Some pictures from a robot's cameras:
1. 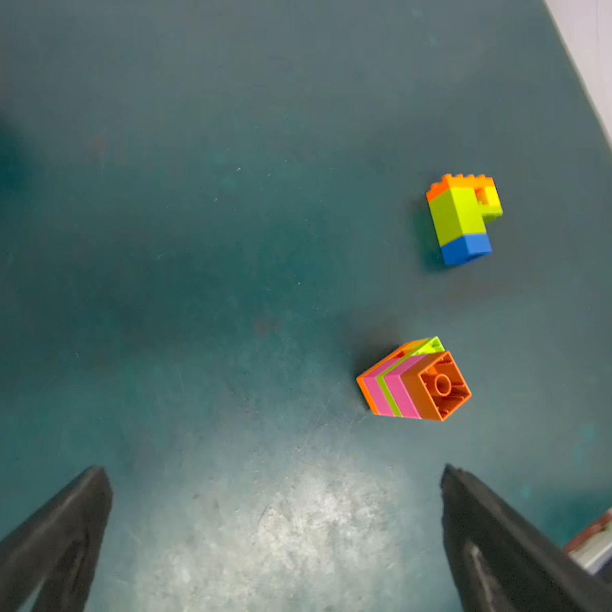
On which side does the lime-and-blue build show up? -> Right
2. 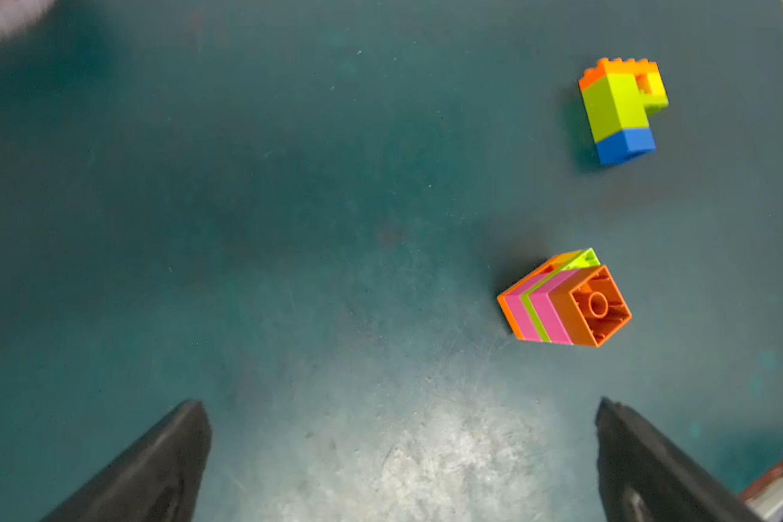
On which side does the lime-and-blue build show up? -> Right
